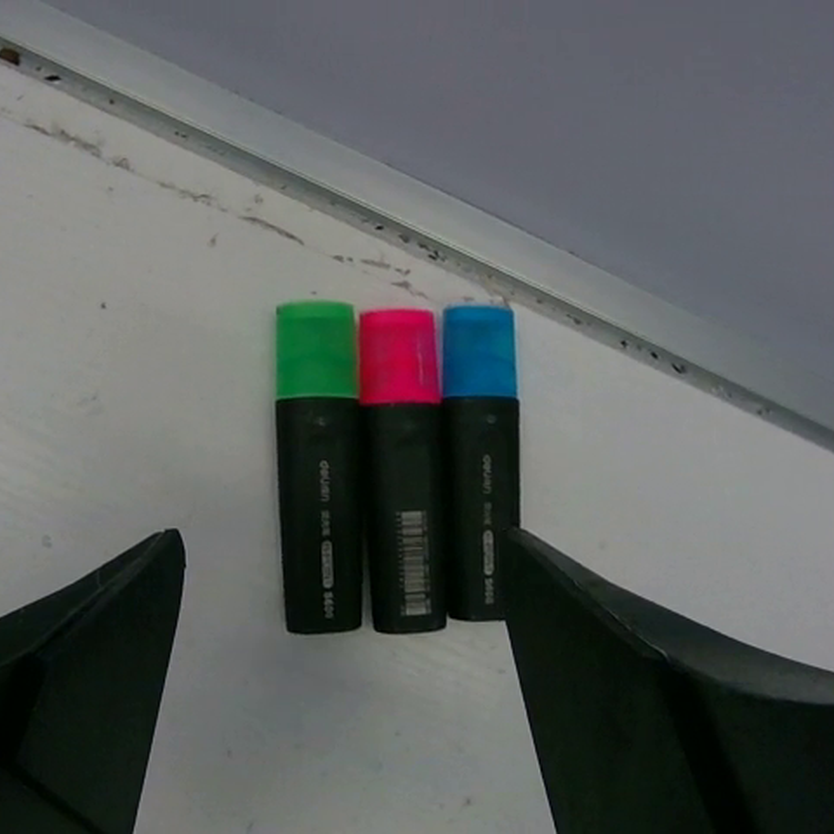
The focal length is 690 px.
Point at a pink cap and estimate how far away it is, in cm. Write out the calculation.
Pixel: (395, 337)
Edges: (400, 310), (400, 402)
Size in the image = 402 - 310 = 92 px
True size ≈ 3.1 cm
Distance = focal length * true size / size in the image = 690 * 3.1 / 92 = 23.2 cm
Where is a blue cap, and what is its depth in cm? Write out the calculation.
Pixel: (480, 334)
Edges: (480, 306), (480, 397)
Size in the image = 397 - 306 = 91 px
True size ≈ 3.2 cm
Distance = focal length * true size / size in the image = 690 * 3.2 / 91 = 24.3 cm
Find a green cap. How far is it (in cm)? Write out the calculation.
Pixel: (318, 365)
Edges: (317, 301), (317, 395)
Size in the image = 395 - 301 = 94 px
True size ≈ 3.1 cm
Distance = focal length * true size / size in the image = 690 * 3.1 / 94 = 22.8 cm
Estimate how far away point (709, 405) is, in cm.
26.3
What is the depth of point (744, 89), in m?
0.191
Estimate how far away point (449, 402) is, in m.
0.228
